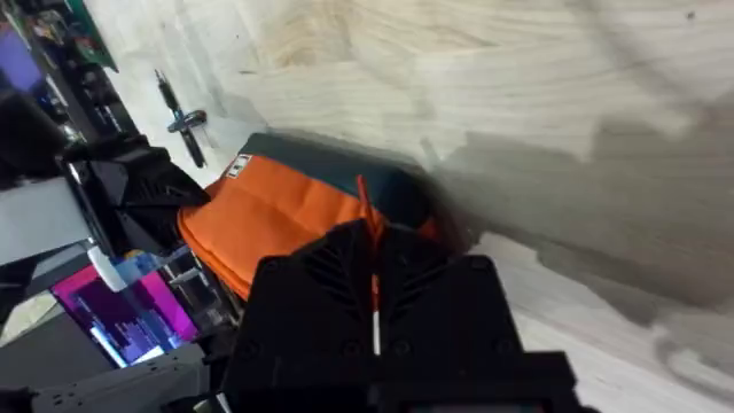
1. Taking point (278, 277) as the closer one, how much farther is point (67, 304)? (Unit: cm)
Around 153.9 cm, I think.
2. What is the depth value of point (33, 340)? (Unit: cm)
Point (33, 340) sits about 216.1 cm away.
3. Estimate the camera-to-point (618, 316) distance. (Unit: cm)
16.8 cm.
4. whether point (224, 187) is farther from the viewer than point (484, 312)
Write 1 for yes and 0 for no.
1
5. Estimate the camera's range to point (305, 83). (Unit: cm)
Close to 26.7 cm.
